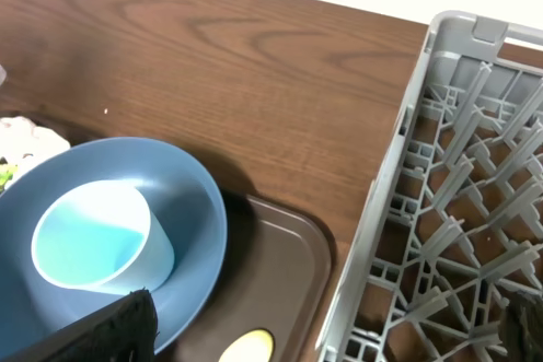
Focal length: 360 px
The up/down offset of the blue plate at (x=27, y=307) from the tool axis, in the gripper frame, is 0.134m down.
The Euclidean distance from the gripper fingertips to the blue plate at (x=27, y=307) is 0.314m.
